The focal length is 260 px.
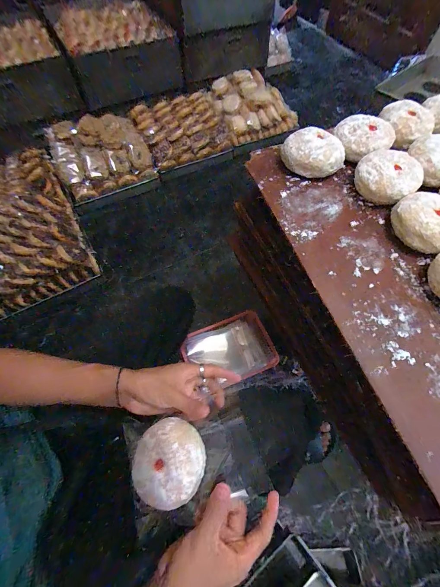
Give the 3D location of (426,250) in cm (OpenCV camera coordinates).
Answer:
(27.0, -5.6, 34.2)

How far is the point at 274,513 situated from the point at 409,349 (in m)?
0.238

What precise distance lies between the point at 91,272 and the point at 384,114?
0.940 metres

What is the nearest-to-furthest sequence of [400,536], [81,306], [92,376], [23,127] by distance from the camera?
[92,376], [400,536], [81,306], [23,127]

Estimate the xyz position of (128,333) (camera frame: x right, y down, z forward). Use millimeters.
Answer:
(-398, 176, 1141)

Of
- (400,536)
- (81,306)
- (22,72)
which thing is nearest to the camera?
(400,536)

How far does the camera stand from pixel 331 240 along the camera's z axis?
36.7 centimetres

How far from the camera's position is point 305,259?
356 mm

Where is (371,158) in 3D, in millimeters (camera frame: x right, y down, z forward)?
(222, -197, 384)

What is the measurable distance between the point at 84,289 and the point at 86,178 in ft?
1.758

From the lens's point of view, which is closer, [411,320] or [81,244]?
[411,320]

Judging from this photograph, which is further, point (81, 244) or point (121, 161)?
point (121, 161)

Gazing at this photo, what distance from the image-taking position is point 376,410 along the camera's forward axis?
734 millimetres

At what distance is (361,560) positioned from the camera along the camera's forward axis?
640mm

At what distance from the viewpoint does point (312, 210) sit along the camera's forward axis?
0.389 m

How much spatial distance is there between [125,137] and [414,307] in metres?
1.390

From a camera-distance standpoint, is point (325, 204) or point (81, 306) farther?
point (81, 306)

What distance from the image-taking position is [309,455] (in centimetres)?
74.7

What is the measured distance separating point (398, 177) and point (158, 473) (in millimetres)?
492

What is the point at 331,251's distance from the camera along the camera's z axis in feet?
1.183

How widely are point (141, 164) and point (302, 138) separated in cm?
103.4

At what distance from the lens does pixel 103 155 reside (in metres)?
1.219

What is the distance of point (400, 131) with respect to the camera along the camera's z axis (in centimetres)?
41.9
